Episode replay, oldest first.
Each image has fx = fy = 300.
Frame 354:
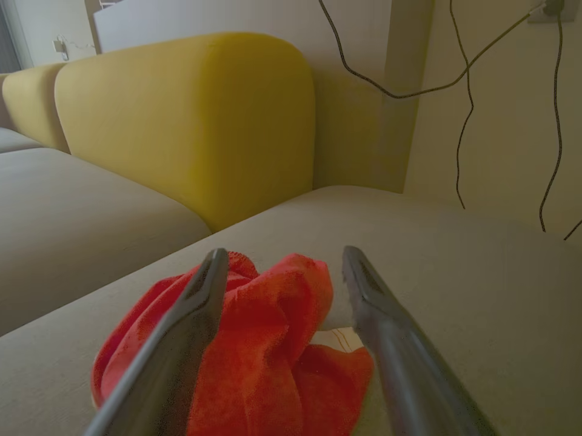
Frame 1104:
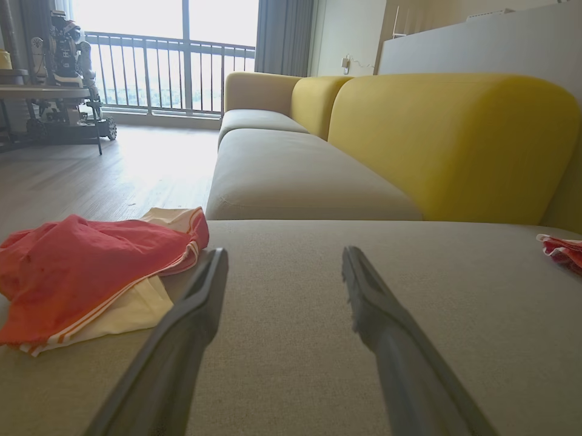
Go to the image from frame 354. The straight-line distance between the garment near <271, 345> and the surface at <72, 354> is 210mm.
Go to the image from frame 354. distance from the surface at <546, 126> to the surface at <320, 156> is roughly 508mm
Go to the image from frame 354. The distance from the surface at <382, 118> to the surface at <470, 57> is 300mm.
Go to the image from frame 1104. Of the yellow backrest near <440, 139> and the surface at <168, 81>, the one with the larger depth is the surface at <168, 81>.
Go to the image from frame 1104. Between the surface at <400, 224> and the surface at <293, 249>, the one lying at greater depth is the surface at <400, 224>.
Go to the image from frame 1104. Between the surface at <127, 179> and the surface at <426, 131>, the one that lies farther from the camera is the surface at <127, 179>.
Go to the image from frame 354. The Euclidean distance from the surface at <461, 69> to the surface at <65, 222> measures 945mm.
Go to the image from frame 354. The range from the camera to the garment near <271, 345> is 165mm.
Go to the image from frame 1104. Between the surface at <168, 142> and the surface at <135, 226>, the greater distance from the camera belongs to the surface at <168, 142>.
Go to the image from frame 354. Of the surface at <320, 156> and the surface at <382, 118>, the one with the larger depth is the surface at <320, 156>.
